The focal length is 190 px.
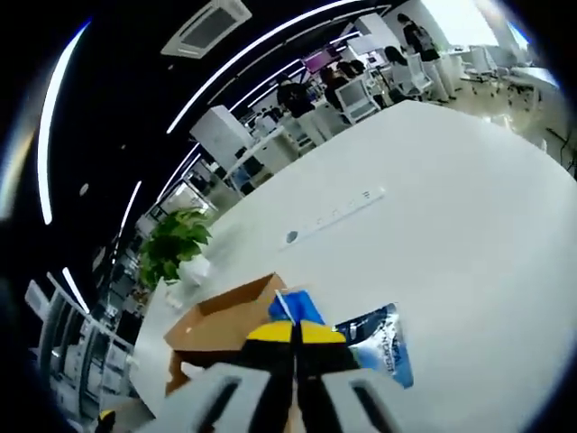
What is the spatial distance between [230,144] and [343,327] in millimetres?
5683

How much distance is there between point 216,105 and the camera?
4.426 meters

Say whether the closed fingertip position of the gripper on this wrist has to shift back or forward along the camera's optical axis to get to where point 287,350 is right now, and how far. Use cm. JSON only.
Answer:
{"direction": "back", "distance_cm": 5.5}

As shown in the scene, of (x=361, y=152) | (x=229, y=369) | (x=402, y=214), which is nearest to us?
(x=229, y=369)

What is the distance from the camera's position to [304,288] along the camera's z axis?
0.350 metres

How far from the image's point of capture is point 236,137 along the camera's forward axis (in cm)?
473.3

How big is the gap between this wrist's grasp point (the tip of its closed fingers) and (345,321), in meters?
0.154

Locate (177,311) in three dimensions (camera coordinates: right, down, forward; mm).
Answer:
(-552, 366, 689)

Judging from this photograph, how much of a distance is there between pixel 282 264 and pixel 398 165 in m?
0.374

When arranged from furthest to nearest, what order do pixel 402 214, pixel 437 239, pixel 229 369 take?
pixel 402 214 → pixel 437 239 → pixel 229 369

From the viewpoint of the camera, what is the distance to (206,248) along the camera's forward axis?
3.162 ft

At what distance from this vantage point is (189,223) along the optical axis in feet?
2.005

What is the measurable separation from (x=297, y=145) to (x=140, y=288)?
5.647m

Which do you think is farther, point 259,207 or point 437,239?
point 259,207

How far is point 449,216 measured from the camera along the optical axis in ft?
0.780

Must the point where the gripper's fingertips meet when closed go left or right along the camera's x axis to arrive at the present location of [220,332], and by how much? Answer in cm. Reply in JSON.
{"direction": "left", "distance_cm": 15.9}

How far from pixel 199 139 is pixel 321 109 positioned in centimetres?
418.3

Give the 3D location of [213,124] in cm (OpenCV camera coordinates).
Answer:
(-243.0, -308.7, 445.6)

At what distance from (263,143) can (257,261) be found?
281.4 centimetres

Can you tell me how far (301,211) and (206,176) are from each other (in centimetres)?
629.6

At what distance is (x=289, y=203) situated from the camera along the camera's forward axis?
63.8 centimetres

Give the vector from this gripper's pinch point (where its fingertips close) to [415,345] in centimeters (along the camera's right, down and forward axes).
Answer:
(13.0, 8.2, 3.8)

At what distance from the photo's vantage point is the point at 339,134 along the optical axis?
2.700 feet

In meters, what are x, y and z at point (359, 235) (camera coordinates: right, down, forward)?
(0.117, 0.008, 0.348)

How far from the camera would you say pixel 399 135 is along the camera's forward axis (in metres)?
0.487

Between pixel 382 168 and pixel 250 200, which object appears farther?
pixel 250 200

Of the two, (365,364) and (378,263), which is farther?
(378,263)
